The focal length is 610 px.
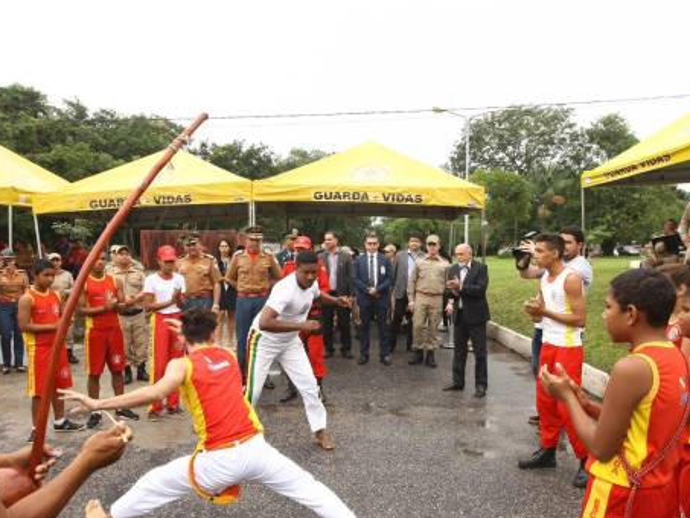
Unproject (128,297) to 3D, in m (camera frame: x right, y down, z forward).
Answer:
(-3.03, 0.56, 8.60)

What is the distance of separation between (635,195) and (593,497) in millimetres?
53342

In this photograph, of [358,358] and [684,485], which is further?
[358,358]

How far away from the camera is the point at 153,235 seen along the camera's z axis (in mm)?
26564

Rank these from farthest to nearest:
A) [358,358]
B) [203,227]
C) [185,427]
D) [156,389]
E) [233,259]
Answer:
[203,227] → [358,358] → [233,259] → [185,427] → [156,389]

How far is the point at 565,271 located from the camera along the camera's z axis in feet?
17.0

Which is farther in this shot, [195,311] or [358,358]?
[358,358]

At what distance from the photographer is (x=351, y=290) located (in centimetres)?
1069

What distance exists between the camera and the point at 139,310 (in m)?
8.34

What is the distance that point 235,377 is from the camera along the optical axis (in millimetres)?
3739

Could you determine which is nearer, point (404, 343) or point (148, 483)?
point (148, 483)

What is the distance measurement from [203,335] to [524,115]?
68440 mm

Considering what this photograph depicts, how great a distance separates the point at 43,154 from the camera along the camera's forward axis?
30306 millimetres

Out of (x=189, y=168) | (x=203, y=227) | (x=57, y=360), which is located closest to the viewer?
(x=57, y=360)

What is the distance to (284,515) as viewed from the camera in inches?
167

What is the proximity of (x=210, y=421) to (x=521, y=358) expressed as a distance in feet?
25.7

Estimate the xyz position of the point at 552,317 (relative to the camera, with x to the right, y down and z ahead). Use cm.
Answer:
(165, 47, 479)

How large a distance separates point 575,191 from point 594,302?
1677 inches

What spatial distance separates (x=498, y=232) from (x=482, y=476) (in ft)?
172

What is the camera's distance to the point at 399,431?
20.6ft

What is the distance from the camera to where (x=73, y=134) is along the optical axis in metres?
38.1

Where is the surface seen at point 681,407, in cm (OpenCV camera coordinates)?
(129, 57, 227)

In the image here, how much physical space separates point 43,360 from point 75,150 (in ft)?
90.8
